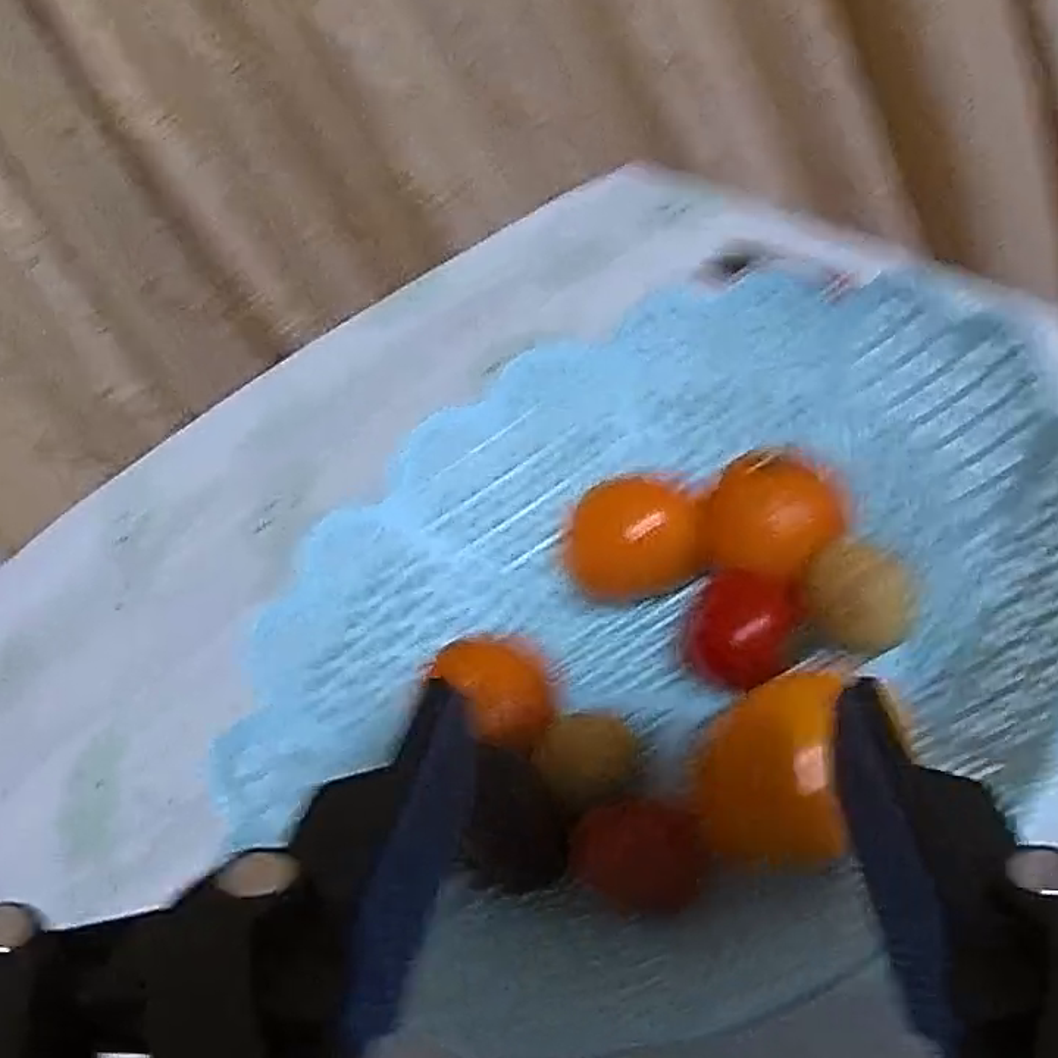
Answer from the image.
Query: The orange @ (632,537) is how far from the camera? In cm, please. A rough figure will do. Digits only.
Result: 23
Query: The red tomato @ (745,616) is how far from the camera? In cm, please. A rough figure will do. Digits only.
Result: 20
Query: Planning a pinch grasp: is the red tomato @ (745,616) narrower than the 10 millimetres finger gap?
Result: No
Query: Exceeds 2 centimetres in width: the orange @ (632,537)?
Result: Yes
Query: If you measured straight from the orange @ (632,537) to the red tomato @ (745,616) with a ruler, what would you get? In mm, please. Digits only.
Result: 46
